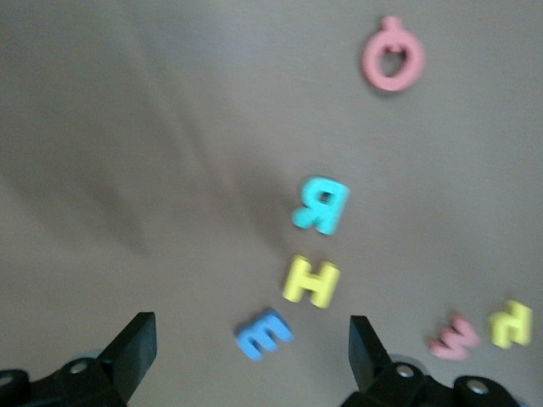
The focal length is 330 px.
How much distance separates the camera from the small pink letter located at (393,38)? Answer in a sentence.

The camera depth at the small pink letter located at (393,38) is 183 millimeters.

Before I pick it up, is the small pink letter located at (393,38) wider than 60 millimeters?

No

